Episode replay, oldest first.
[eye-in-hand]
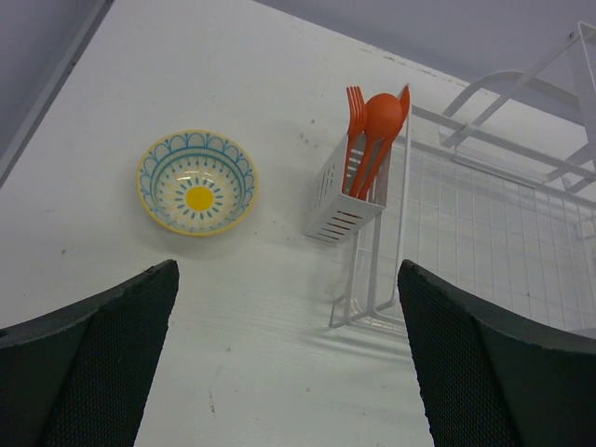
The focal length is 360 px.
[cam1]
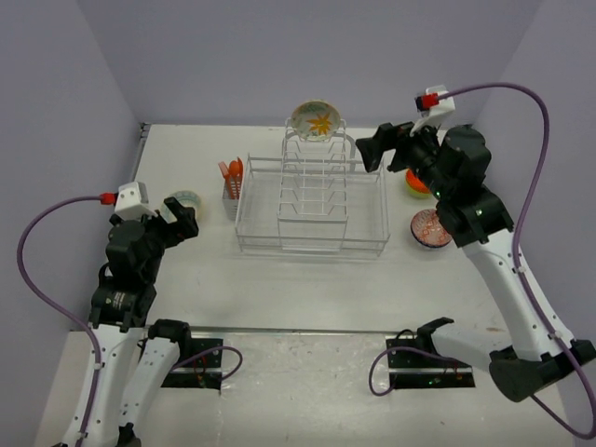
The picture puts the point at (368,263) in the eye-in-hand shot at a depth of 45 cm.
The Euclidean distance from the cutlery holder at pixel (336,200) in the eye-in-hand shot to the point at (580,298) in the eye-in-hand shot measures 44 cm.
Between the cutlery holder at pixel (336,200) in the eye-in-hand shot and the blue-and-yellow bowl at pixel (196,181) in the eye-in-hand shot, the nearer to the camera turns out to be the cutlery holder.
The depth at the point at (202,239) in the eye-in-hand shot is 40 cm.
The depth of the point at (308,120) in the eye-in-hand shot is 51 cm.
